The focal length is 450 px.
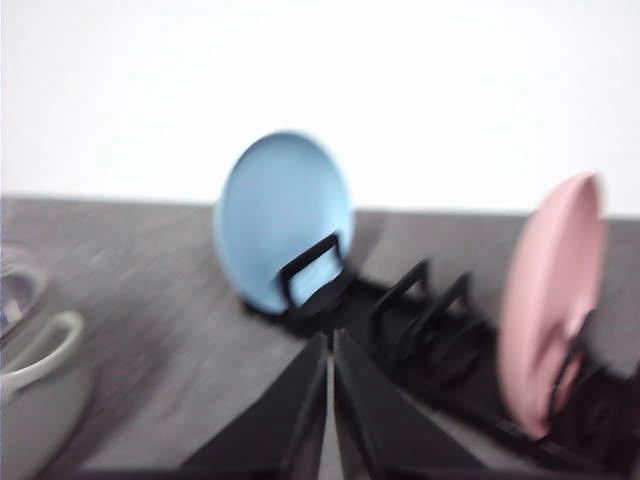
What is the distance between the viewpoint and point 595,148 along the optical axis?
0.639m

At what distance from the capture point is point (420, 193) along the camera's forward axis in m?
0.734

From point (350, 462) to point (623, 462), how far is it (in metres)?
0.309

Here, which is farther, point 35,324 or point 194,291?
point 194,291

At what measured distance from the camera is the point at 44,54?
2.549 feet

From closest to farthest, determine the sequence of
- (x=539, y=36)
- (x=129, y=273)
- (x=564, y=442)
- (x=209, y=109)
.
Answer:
(x=564, y=442), (x=539, y=36), (x=129, y=273), (x=209, y=109)

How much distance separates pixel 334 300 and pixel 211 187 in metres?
0.405

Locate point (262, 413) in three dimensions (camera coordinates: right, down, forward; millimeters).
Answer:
(-12, 32, 82)

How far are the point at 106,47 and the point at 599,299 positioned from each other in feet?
2.649

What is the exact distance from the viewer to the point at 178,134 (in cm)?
78.9

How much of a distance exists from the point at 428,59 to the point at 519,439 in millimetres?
496

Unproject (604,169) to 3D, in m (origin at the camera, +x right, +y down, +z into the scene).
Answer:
(0.394, -0.099, 0.650)

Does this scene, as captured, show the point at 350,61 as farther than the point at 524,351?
Yes

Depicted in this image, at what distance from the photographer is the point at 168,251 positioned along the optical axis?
69.3 cm

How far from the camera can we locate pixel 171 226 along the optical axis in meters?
0.764

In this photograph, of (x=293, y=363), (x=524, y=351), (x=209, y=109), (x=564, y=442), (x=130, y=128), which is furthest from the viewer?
(x=130, y=128)

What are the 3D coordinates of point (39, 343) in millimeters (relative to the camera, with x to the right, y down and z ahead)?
(-218, 79, 343)

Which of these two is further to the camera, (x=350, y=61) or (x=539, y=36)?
(x=350, y=61)

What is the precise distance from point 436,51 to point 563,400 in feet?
1.540

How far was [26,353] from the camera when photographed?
33.1 cm

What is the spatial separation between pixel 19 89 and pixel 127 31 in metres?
0.265

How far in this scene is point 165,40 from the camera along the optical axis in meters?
0.717

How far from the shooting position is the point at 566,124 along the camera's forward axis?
0.633 meters
